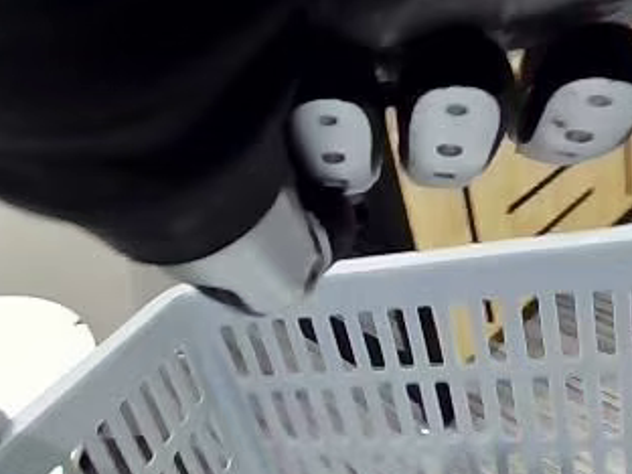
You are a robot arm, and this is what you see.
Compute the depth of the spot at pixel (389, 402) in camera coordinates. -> 32.3 cm
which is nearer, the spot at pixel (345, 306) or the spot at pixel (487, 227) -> the spot at pixel (345, 306)
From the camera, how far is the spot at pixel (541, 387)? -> 31.1 cm
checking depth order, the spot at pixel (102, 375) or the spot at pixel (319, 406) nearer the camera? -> the spot at pixel (102, 375)
